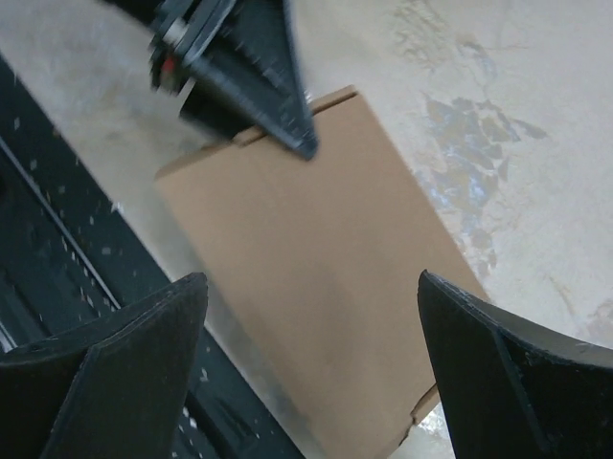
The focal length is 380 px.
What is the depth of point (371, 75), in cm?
33.9
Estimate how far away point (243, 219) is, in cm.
19.3
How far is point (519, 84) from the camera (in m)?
0.36
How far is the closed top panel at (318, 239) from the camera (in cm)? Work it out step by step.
True size ~ 17.9 cm
Endpoints: (250, 130), (427, 412)
Size in the image = sqrt((427 - 250)**2 + (412 - 130)**2) = 333 px
Distance = focal length * true size / size in the image = 380 * 17.9 / 333 = 20.4 cm
